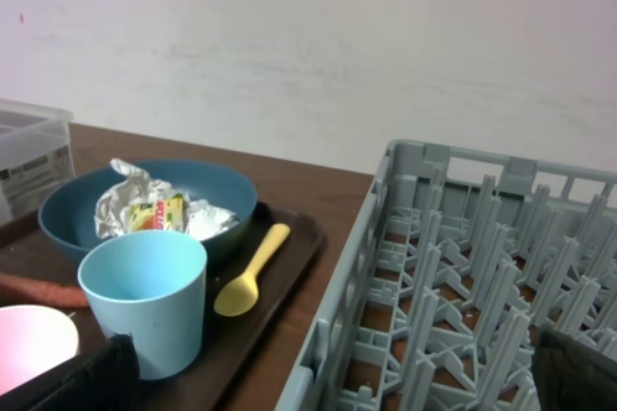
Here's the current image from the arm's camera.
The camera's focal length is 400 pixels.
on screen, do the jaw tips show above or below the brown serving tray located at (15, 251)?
below

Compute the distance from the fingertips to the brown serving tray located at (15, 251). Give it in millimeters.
420 mm

